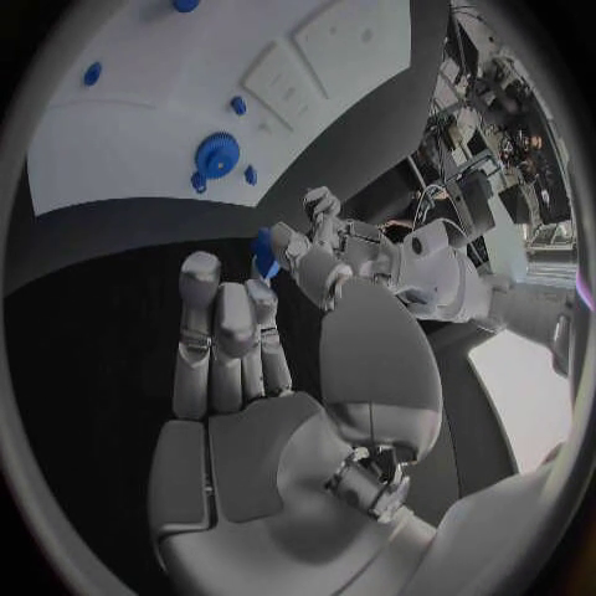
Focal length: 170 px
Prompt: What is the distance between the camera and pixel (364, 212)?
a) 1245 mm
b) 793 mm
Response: a

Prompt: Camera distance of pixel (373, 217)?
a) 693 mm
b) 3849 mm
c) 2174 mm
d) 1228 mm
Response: d

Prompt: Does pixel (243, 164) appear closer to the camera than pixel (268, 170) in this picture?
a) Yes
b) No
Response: a

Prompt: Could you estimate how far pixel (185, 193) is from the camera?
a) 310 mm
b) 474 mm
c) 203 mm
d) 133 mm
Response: c

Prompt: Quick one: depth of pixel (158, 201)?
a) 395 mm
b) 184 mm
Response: b

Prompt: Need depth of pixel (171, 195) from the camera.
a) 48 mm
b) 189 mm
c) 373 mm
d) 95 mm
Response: b

